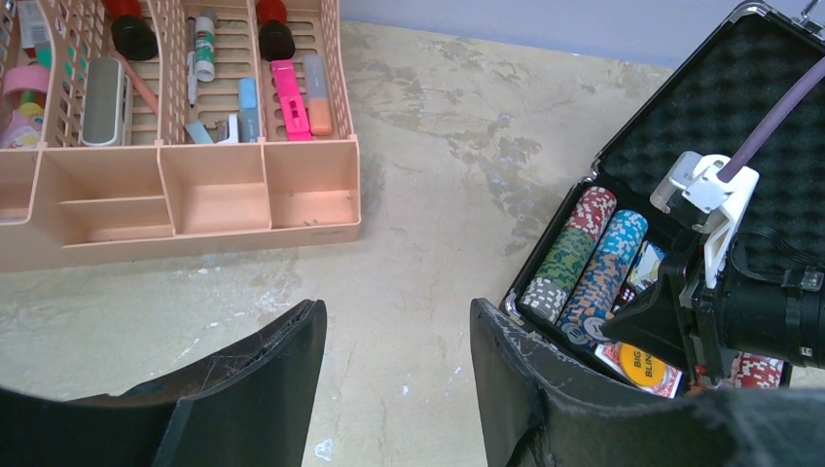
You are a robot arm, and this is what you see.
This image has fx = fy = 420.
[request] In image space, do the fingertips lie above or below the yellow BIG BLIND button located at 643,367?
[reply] above
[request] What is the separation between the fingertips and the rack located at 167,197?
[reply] 28.8 cm
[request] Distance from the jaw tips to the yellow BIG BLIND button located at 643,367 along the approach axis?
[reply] 9.9 cm
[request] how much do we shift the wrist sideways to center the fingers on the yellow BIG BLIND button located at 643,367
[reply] right 22.8 cm
